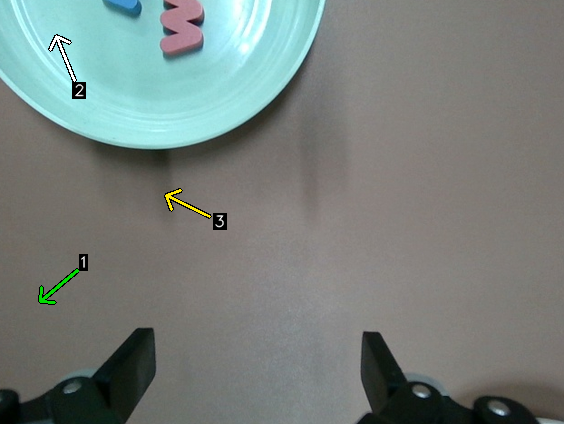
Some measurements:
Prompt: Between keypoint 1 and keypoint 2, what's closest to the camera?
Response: keypoint 2

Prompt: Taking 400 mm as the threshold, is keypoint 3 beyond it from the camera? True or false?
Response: False.

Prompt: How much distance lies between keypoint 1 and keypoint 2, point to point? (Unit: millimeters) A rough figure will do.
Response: 170

